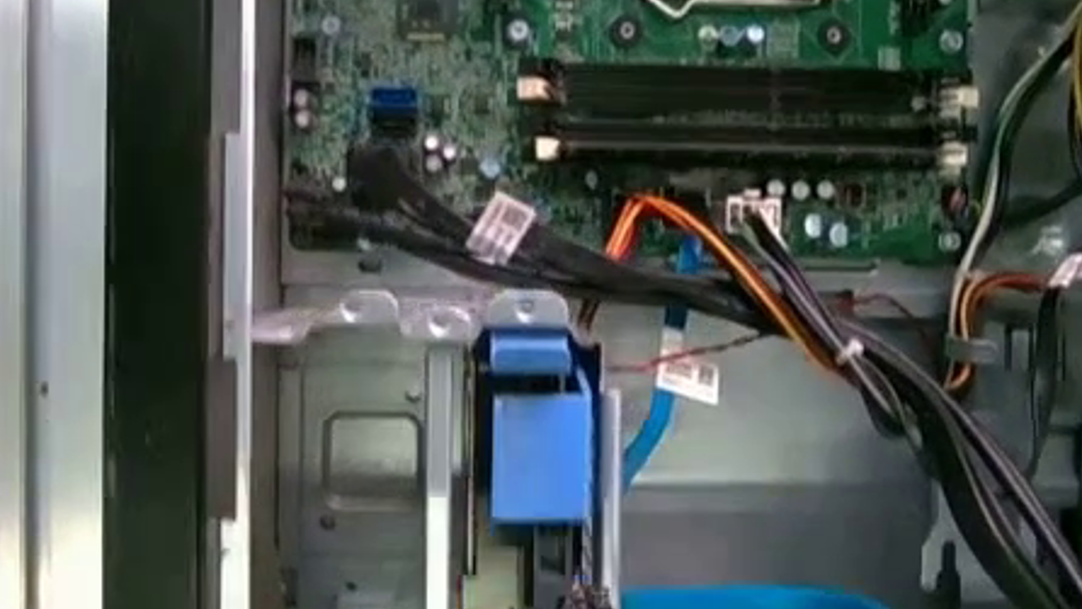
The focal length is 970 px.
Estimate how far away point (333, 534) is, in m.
0.354
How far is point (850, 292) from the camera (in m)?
0.353
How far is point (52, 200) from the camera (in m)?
0.358
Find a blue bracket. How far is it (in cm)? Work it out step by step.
Location: (539, 428)
Edges: (541, 330), (544, 522)
Size in pixels = sqrt((544 - 541)^2 + (522 - 330)^2) = 192 px
Physical size: about 4.0 cm
Distance = focal length * physical size / size in pixels = 970 * 4.0 / 192 = 20.2 cm
